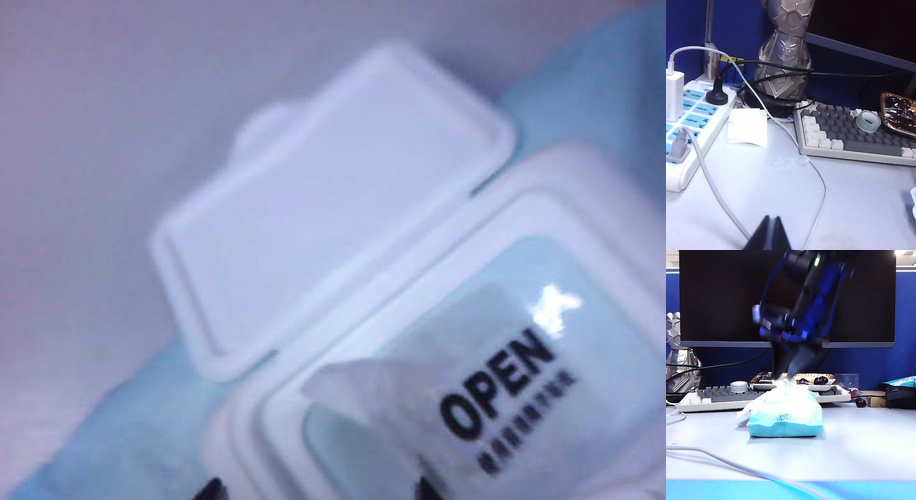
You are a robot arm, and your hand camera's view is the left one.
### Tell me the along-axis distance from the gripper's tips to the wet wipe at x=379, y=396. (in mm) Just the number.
35

